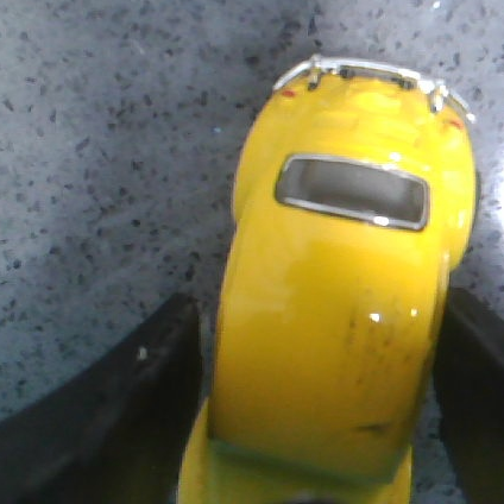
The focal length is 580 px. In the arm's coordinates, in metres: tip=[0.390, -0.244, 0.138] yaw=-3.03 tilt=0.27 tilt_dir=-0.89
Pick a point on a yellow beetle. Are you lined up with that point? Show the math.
Yellow beetle: pixel (354, 200)
Going straight down, the gripper lands at: (310, 361)
Error right in the image ≈ 0.007 m
Error up in the image ≈ 0.034 m
Image right, in the arm's axes = (cos(yaw), sin(yaw)) = (cos(-3.03), sin(-3.03)) = (-0.994, -0.111)
Image up, in the arm's axes = (-sin(yaw), cos(yaw)) = (0.111, -0.994)
Move = error right × image right + error up × image up = 0.007 × (-0.994, -0.111) + 0.034 × (0.111, -0.994) = (-0.003, -0.035) m
Goal = tip + move = (0.390, -0.244) + (-0.003, -0.035) = (0.387, -0.279) m
Distance to move = √((-0.003)² + (-0.035)²) = 0.035 m
Lined up (within 0.02 m)? 0.035 ≥ 0.02, so no
